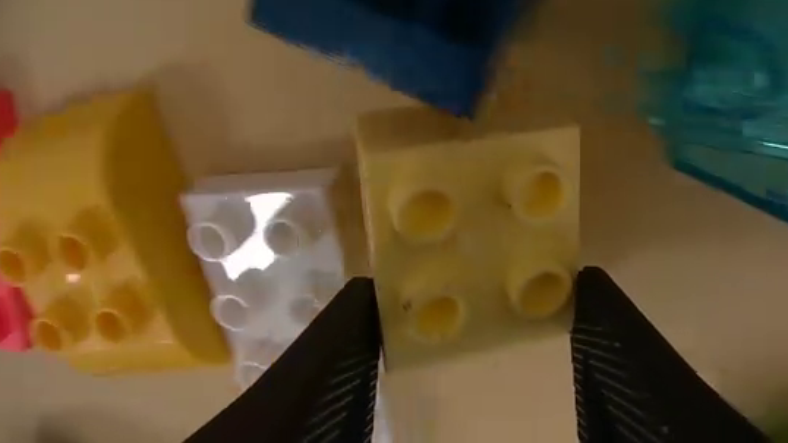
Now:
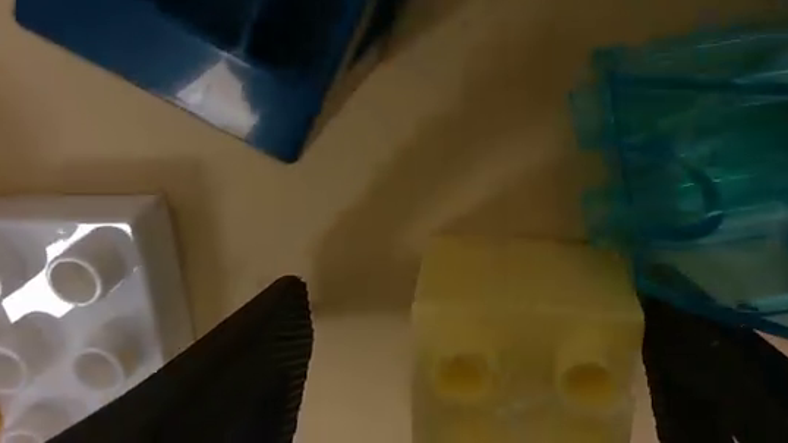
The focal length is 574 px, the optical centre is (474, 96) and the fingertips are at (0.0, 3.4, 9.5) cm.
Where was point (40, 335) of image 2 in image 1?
[257, 284]
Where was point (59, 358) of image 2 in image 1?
[273, 302]
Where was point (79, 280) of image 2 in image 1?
[288, 237]
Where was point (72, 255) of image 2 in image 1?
[281, 217]
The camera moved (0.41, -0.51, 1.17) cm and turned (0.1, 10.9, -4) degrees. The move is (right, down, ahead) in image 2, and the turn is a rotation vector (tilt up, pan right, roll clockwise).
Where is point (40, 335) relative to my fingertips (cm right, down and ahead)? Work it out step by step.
In image 1: (257, 284)
Lens distortion: small
With the camera's turn undone = (257, 284) rotated by (-0.1, -10.9, 4) degrees = (106, 283)
Disparity in x = 106 - 40 = 66 px
Pixels from centre = 106 - 474 = -368 px
Depth = (focal length * move right - pixels from centre * move ahead) / disparity = (574 * 0.41 - (-368) * 1.17) / 66 = (235.34 - (-430.56)) / 66 = 665.9 / 66 = 10.1 cm
Right of the camera = (x - centre x) * depth / focal length = (40 - 474) * 10.1 / 574 = -7.6 cm
Down from the camera = (y - centre y) * depth / focal length = (335 - 96) * 10.1 / 574 = 4.2 cm
From the fingertips = (right, down, depth) - fingertips = (-7.6, 4.2, 10.1) - (0.0, 3.4, 9.5) = (-7.6, 0.8, 0.6) cm
Between the fingers? no
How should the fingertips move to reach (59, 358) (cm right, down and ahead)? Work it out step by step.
In image 1: (273, 302)
Lens distortion: small
With the camera's turn undone = (273, 302) rotated by (-0.1, -10.9, 4) degrees = (124, 303)
Disparity in x = 124 - 59 = 65 px
Pixels from centre = 124 - 474 = -350 px
Depth = (focal length * move right - pixels from centre * move ahead) / disparity = (574 * 0.41 - (-350) * 1.17) / 65 = (235.34 - (-409.5)) / 65 = 644.84 / 65 = 9.9 cm
Right of the camera = (x - centre x) * depth / focal length = (59 - 474) * 9.9 / 574 = -7.2 cm
Down from the camera = (y - centre y) * depth / focal length = (358 - 96) * 9.9 / 574 = 4.5 cm
From the fingertips = (right, down, depth) - fingertips = (-7.2, 4.5, 9.9) - (0.0, 3.4, 9.5) = (-7.2, 1.1, 0.4) cm
Between the fingers? no
